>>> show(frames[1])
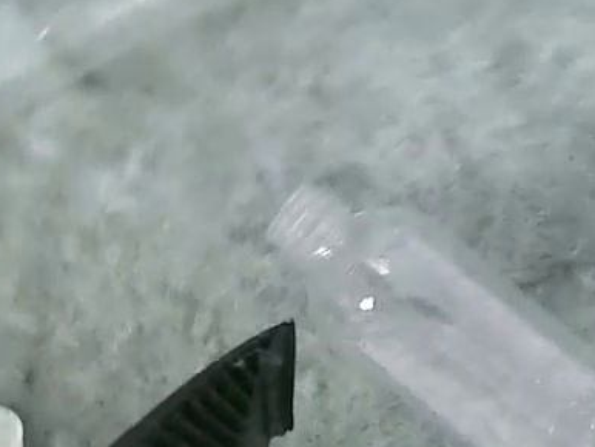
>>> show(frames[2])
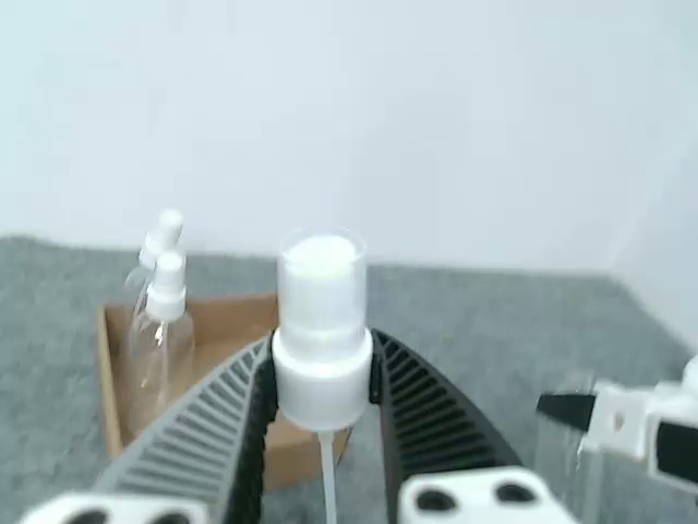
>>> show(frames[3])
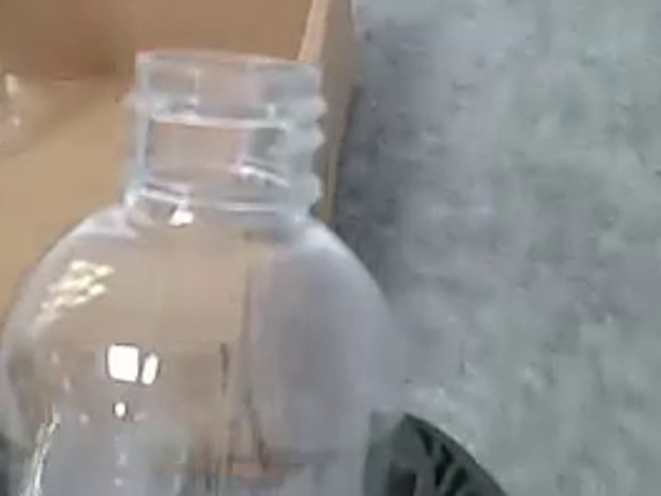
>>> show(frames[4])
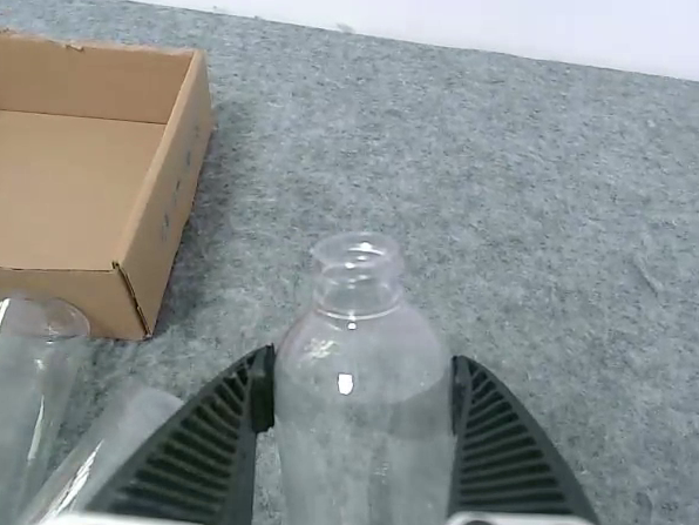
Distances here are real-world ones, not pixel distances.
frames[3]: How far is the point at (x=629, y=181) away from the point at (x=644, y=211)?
12 mm
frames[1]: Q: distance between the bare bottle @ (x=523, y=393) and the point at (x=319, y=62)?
117 mm
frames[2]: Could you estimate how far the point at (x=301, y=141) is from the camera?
612 mm
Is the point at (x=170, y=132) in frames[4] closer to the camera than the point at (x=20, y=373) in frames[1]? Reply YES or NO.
NO
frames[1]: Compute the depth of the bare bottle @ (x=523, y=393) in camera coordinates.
208 mm
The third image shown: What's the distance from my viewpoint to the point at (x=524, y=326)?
298 mm
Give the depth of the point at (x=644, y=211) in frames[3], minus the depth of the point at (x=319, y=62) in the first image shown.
141 mm
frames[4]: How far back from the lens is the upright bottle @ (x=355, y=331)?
132 mm
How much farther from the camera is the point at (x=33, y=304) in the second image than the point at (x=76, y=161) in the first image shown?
272 mm
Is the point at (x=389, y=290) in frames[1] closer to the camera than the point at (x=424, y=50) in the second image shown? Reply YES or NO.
YES
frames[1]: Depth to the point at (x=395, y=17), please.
180 mm
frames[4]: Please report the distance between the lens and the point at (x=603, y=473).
222 mm
